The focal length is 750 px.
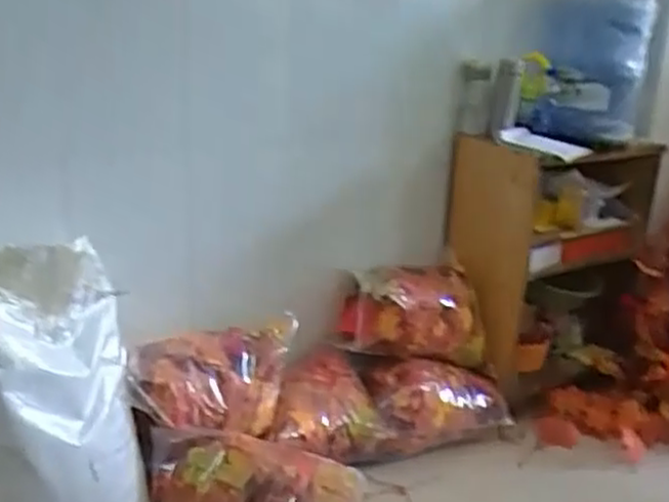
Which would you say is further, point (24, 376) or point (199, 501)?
point (199, 501)

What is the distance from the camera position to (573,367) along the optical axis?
234.8 centimetres

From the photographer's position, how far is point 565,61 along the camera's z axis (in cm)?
206.2

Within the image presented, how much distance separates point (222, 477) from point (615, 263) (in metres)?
1.33

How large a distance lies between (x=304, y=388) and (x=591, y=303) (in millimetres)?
1078

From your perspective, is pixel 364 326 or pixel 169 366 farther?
pixel 364 326

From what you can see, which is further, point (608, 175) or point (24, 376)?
point (608, 175)

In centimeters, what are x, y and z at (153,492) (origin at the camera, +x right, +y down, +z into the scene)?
(-35.9, 47.9, 150.3)

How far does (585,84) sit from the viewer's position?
2.09 metres

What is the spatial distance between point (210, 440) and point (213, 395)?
0.09 metres

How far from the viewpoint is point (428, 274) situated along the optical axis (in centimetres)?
198.5

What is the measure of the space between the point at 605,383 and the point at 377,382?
0.79m

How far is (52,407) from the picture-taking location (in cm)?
132.5

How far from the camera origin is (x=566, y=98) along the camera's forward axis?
212.6 cm

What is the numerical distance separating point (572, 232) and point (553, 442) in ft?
1.94

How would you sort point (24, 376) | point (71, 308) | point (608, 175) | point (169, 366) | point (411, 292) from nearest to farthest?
point (24, 376)
point (71, 308)
point (169, 366)
point (411, 292)
point (608, 175)

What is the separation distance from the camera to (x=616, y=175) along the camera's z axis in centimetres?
209.6

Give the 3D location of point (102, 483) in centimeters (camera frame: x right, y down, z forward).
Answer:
(-41.3, 41.5, 135.6)

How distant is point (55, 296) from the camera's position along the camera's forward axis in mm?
1364

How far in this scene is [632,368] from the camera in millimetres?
2072

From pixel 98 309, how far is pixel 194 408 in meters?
0.28

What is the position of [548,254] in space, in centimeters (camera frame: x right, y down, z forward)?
(59.0, 1.0, 205.2)

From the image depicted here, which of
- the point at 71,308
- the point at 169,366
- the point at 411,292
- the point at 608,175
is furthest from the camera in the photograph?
the point at 608,175
